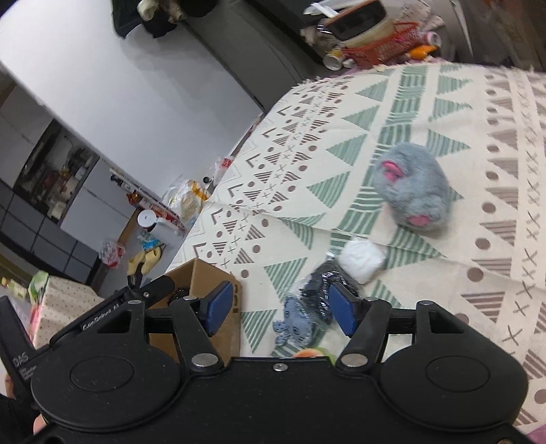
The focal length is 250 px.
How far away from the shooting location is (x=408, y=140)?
1.087 ft

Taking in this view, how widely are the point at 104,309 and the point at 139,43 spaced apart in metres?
1.539

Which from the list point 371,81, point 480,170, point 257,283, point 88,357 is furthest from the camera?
point 371,81

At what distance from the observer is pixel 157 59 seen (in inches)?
43.79

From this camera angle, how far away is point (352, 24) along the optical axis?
0.419 meters

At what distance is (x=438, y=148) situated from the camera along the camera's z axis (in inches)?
11.37

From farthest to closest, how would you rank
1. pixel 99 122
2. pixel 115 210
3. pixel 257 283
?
pixel 115 210
pixel 99 122
pixel 257 283

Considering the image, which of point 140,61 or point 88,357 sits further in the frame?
point 140,61

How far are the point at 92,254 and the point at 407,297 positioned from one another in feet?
10.441

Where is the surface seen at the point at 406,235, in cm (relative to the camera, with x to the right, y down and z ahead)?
(14.2, 1.2, 26.2)

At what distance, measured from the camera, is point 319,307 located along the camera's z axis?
25.9 centimetres

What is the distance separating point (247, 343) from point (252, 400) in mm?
320

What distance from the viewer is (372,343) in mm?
63

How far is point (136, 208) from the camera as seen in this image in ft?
7.450

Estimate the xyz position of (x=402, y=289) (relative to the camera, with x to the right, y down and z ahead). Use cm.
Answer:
(12.8, 6.7, 23.9)

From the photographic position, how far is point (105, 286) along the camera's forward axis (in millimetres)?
2115

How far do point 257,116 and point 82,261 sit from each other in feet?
8.295

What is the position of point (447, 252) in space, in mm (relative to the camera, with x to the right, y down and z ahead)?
(174, 29, 223)

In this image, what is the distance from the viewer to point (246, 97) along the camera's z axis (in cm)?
157.1

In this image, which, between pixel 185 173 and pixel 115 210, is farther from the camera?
pixel 115 210

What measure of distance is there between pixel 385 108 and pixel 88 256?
3168mm

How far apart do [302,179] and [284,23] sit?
55.4cm

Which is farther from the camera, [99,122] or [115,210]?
[115,210]
